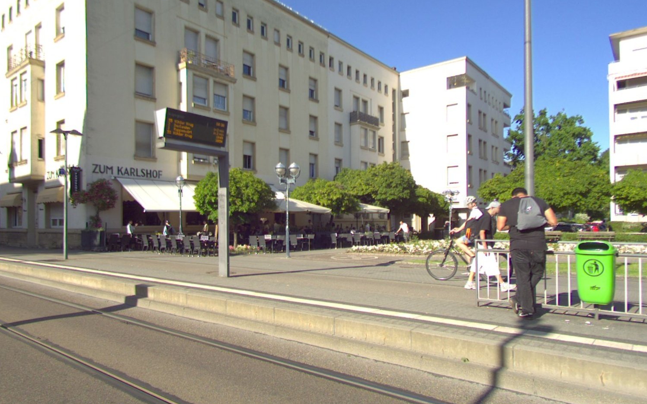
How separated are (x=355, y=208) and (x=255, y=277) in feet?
63.1

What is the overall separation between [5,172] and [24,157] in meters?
5.34

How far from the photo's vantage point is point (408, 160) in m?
50.6

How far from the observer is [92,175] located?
862 inches

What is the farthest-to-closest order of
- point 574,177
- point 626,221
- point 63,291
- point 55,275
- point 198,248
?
point 626,221
point 574,177
point 198,248
point 55,275
point 63,291

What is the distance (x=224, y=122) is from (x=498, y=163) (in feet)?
173

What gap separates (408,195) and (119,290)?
91.1 feet

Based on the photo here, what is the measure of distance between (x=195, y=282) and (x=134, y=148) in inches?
708

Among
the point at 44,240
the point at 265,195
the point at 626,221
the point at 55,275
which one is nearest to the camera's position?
the point at 55,275

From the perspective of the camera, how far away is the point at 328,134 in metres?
40.0

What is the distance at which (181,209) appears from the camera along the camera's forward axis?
22766 millimetres

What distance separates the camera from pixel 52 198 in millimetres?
22850

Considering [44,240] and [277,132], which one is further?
[277,132]

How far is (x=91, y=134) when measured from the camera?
22021 millimetres

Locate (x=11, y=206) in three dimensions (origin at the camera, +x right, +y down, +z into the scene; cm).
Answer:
(-2044, 28, 2662)

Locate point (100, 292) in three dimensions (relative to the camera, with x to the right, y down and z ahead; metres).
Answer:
(-4.59, 1.80, 8.44)

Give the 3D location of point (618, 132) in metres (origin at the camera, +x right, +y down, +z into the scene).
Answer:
(26.42, -6.01, 41.75)

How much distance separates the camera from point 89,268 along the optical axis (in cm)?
1141

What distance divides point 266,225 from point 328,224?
584 centimetres

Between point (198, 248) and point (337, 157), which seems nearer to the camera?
point (198, 248)

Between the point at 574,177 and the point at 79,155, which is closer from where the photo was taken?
the point at 79,155

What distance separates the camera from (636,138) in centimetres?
4215

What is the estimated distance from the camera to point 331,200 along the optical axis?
28267 mm
